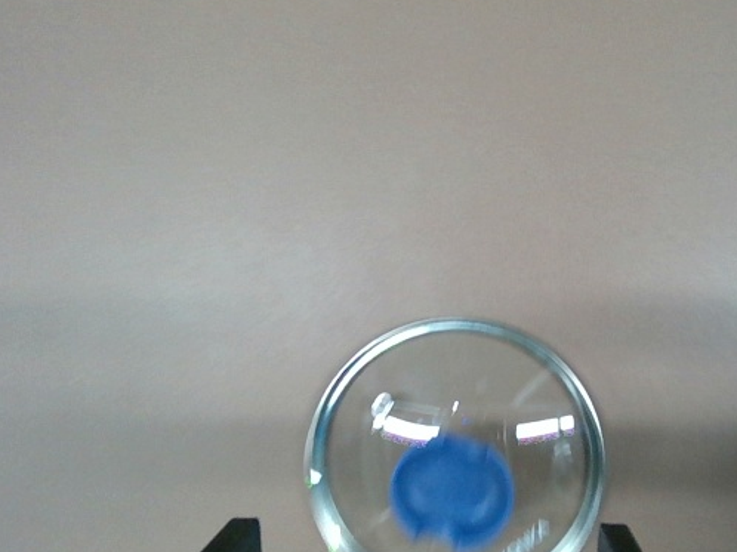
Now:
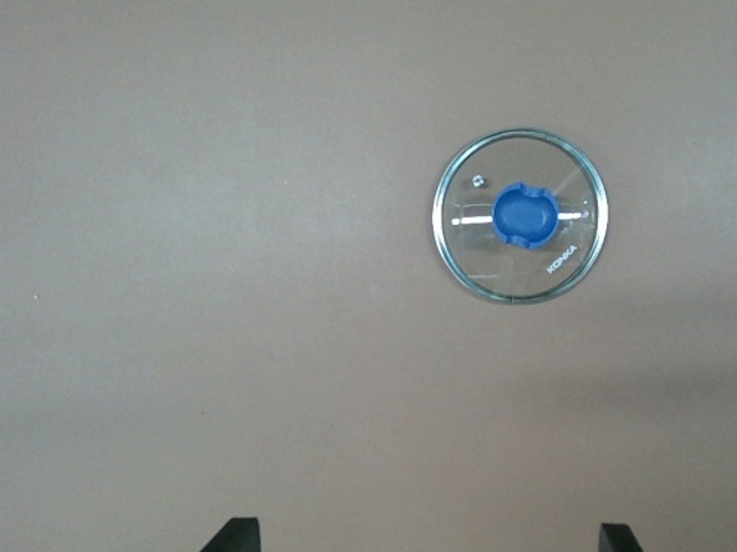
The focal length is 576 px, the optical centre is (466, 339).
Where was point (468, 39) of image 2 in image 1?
[384, 172]
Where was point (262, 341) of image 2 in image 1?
out of view
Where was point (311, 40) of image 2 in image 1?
[131, 163]
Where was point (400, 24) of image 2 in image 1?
[274, 144]
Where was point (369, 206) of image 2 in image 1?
[210, 430]
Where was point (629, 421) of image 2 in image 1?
out of view
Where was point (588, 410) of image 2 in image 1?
out of view
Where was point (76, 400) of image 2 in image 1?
out of view
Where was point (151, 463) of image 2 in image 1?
out of view
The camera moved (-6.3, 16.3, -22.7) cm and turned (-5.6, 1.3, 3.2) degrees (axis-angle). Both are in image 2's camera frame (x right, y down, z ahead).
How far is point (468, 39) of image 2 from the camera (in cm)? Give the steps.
In image 1: (384, 172)
Lens distortion: small
With the camera's turn undone = (384, 172) rotated by (5.6, -1.3, -3.2) degrees = (356, 114)
Parallax in x = 356 − 468 = -112 px
Pixels from centre = 356 − 466 = -110 px
Depth = (focal length × move right − pixels from centre × move ahead) ÷ parallax = (576 × (-6.3) − (-110) × (-22.7)) ÷ (-112) = (-3628.8 − 2497) ÷ (-112) = -6125.8 ÷ (-112) = 54.7 cm
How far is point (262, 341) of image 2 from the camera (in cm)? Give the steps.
In image 1: out of view, so can't triangulate
Estimated depth ≈ 59.5 cm
